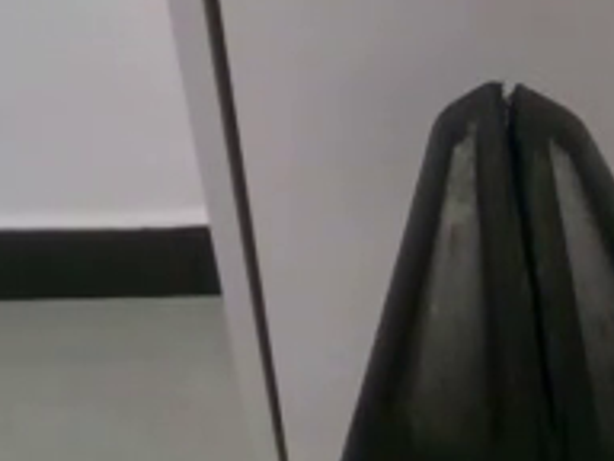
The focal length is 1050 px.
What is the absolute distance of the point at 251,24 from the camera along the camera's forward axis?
0.840 feet

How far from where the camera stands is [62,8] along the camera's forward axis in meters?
0.606

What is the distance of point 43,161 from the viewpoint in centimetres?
69.8

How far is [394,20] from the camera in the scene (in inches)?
10.10

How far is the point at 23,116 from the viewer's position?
2.197 ft

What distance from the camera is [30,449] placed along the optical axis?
0.717m

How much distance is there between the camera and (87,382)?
745 millimetres
